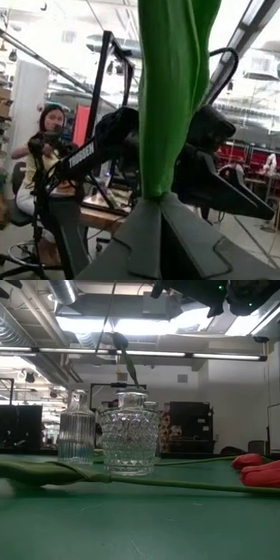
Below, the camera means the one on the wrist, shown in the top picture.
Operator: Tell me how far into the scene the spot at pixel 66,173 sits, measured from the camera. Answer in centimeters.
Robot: 64.3 centimeters
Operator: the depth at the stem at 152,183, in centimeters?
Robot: 10.6 centimeters
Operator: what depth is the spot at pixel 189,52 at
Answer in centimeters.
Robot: 10.2 centimeters
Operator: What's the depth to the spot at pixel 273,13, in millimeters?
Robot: 2432 millimeters
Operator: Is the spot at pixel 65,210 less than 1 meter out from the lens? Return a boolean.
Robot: true
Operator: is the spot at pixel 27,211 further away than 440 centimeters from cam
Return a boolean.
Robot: false
